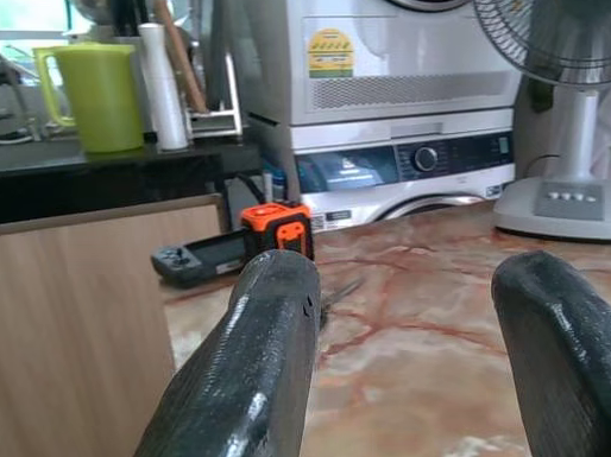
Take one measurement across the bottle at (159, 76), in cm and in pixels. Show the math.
Real span ≈ 22.5 cm
Edge pixels: (148, 23), (174, 148)
Span in pixels = sqrt((174 - 148)^2 + (148 - 23)^2) = 128 px
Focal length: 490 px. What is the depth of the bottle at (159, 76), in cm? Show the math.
Distance from the camera = focal length * real span / span in pixels = 490 * 22.5 / 128 = 86.1 cm
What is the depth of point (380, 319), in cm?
50.2
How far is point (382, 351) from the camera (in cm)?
45.2
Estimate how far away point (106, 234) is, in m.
0.936
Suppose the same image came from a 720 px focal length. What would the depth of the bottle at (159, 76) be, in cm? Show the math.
Distance from the camera = focal length * real span / span in pixels = 720 * 22.5 / 128 = 126.6 cm
